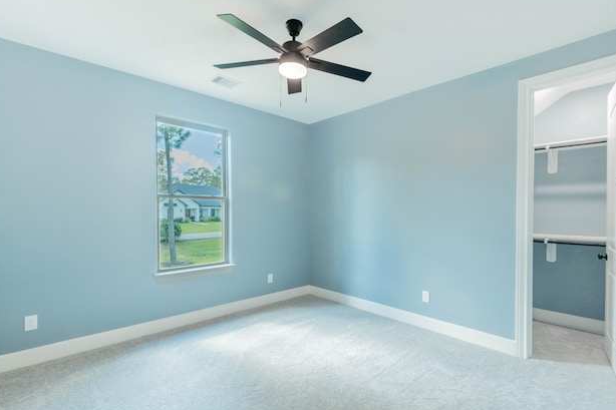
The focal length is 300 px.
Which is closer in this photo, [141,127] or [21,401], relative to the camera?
[21,401]

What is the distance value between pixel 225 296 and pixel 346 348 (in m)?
1.65

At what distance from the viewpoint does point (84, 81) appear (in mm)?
2754

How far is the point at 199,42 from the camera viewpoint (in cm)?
241

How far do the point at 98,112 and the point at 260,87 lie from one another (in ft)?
5.09

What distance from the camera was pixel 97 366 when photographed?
2496 mm

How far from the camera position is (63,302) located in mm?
2666

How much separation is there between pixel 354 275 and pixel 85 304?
2.90 metres

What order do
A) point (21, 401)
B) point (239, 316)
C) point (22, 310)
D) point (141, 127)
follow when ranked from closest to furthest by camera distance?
point (21, 401), point (22, 310), point (141, 127), point (239, 316)

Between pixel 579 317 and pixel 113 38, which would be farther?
pixel 579 317

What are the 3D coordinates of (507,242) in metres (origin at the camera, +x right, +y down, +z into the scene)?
(1.79, 0.33, 2.73)

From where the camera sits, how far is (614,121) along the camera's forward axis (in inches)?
96.1

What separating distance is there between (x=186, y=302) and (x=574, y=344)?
3.90 metres

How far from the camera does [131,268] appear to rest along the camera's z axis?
119 inches

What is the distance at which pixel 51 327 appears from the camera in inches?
103

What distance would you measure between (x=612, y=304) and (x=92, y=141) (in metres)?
4.66

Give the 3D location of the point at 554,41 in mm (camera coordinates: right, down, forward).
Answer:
(1926, -1279, 2356)

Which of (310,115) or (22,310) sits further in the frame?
(310,115)

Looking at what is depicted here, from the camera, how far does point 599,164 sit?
3.16m

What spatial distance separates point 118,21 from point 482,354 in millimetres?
3928

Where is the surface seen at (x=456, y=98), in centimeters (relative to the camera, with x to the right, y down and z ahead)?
(150, -108, 306)

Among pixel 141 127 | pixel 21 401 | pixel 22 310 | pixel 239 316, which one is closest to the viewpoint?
pixel 21 401

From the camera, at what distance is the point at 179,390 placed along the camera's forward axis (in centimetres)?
217
